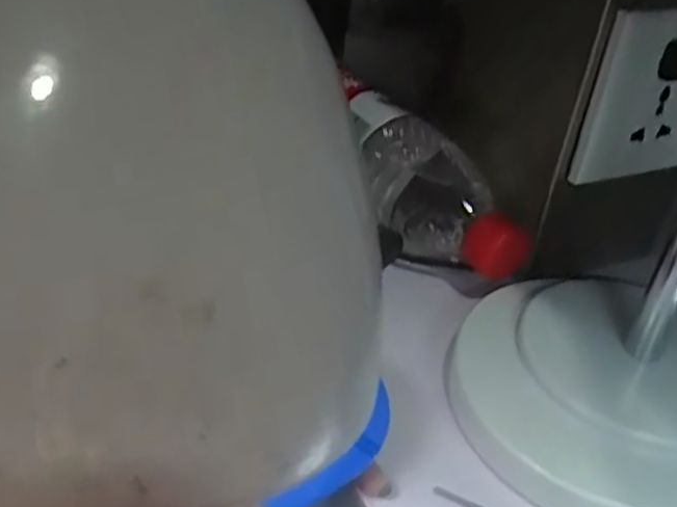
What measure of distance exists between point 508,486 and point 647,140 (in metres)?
0.197

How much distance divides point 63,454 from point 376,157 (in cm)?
37.4

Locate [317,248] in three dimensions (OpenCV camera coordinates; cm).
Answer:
(-0.4, -0.1, 13.5)

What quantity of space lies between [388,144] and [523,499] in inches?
8.54

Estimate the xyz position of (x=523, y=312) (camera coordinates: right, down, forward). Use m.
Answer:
(0.088, 0.028, 0.351)

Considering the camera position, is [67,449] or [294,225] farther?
[294,225]

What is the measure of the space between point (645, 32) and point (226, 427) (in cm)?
31.5

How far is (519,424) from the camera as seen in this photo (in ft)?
0.999

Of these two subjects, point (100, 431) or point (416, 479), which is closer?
point (100, 431)

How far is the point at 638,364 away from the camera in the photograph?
12.89 inches

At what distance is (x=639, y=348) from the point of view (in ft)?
1.065

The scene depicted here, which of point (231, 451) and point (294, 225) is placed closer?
point (231, 451)

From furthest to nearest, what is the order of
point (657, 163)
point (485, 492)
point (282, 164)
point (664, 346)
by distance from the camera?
point (657, 163) > point (664, 346) > point (485, 492) > point (282, 164)

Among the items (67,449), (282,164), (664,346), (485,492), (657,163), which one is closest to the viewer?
(67,449)

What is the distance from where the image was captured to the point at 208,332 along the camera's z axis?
8.5cm

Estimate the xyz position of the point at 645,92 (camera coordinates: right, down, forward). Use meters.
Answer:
(0.148, -0.077, 0.357)

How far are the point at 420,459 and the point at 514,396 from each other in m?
0.049

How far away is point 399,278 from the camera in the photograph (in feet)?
1.335

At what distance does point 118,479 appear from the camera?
0.262 ft

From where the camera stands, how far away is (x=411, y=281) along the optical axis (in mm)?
406

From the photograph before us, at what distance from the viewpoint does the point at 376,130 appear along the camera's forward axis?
41.9 centimetres

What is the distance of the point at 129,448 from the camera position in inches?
3.14

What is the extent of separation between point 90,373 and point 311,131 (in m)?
0.054
